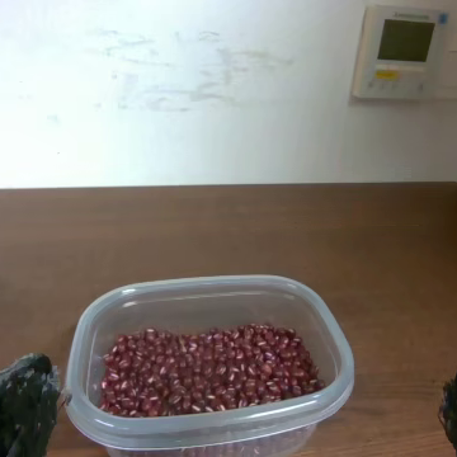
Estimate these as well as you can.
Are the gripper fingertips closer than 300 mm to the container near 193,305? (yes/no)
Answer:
yes
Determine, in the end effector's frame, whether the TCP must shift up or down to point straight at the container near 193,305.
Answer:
down
